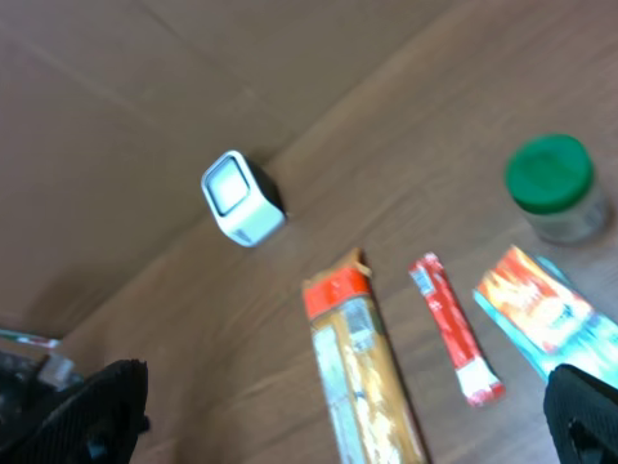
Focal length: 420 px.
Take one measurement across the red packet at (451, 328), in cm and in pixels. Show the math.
True size ≈ 15.7 cm
Opposite edges: (417, 260), (489, 401)
Size in the image = √((489 - 417)² + (401 - 260)²) = 158 px
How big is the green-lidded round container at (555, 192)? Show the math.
True size ≈ 10.1 cm
Opposite edges: (532, 139), (582, 240)
Size in the image = √((582 - 532)² + (240 - 139)²) = 113 px
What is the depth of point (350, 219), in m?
0.562
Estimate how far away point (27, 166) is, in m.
0.656
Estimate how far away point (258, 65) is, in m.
0.618
